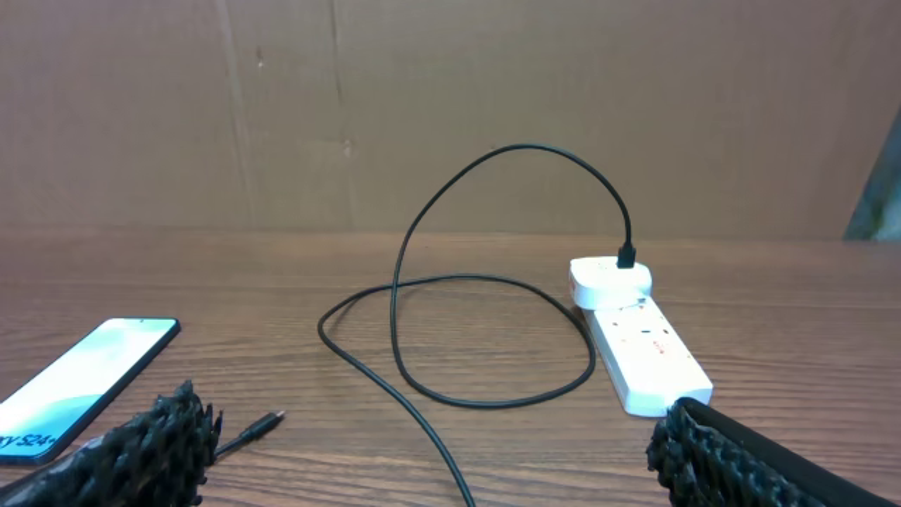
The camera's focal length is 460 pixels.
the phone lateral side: left
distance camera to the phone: 0.336 m
